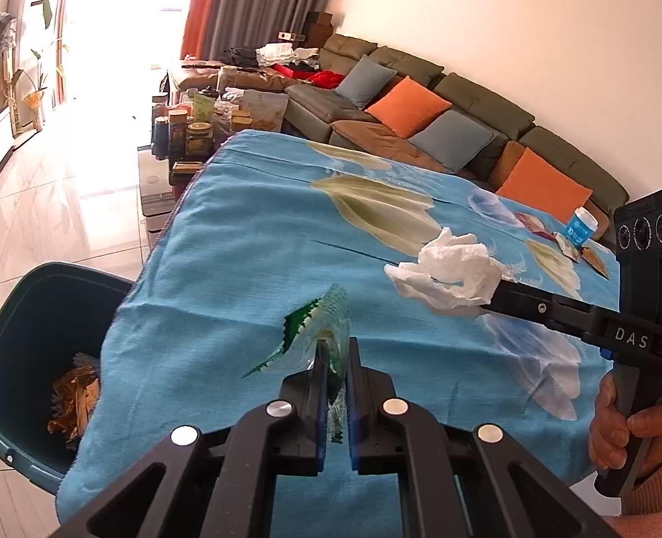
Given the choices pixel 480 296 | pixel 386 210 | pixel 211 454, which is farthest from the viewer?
pixel 386 210

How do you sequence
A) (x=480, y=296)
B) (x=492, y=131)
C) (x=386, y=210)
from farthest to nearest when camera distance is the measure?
1. (x=492, y=131)
2. (x=386, y=210)
3. (x=480, y=296)

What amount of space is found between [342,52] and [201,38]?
1539 mm

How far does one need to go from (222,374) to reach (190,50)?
3.515 meters

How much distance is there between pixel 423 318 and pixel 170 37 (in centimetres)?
376.3

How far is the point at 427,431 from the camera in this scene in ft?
0.219

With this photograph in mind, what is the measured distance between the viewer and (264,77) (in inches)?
75.17

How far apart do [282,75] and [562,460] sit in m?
2.621

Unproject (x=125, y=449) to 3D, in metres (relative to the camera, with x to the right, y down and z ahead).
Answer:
(-0.100, 0.087, 0.104)

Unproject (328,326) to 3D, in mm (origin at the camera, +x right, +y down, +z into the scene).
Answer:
(-1, 20, 107)

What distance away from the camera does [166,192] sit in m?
0.763

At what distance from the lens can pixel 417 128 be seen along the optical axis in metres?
1.624

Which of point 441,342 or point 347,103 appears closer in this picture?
point 441,342

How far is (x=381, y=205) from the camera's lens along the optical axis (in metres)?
0.310

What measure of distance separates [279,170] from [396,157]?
45.25 inches

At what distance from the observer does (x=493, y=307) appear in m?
0.152

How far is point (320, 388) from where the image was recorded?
0.291 ft

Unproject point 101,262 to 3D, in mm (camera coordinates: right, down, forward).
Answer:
(-936, -26, 994)

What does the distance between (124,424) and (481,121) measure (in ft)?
6.271

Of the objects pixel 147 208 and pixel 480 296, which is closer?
pixel 480 296

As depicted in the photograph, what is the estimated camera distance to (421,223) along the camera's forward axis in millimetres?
320

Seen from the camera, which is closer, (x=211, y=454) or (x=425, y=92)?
(x=211, y=454)

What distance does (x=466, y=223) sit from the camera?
0.364 meters
